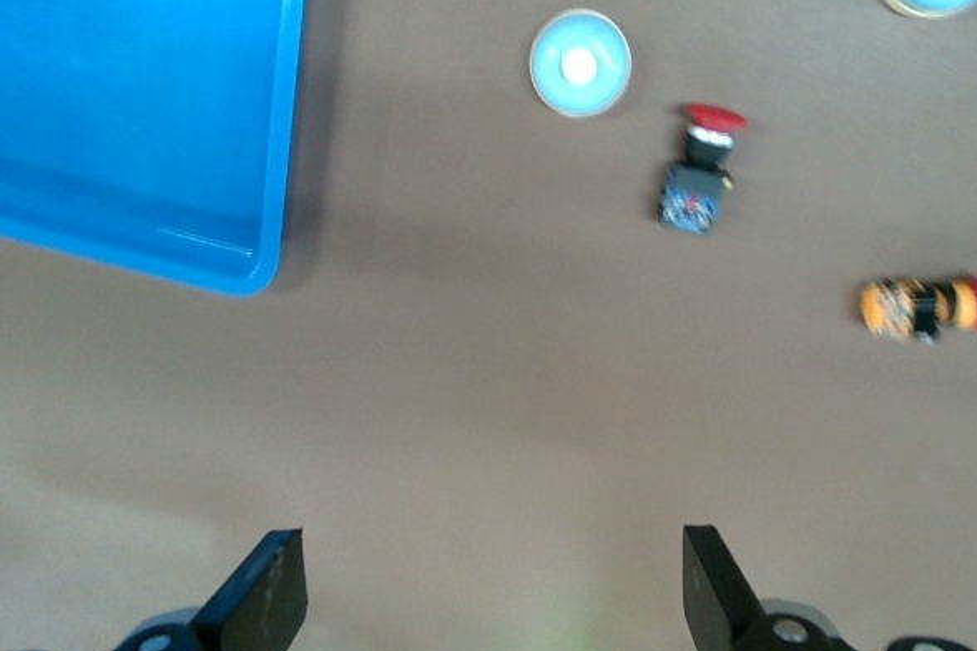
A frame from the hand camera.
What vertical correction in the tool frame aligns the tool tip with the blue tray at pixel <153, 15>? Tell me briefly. Looks like 22 centimetres up.
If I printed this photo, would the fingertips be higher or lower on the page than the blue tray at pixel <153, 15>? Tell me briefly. In the photo, the fingertips appear lower than the blue tray at pixel <153, 15>.
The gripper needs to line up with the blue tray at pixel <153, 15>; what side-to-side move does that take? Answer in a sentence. I'd say 24 centimetres to the left.
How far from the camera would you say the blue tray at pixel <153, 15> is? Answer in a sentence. The blue tray at pixel <153, 15> sits about 43 centimetres away.
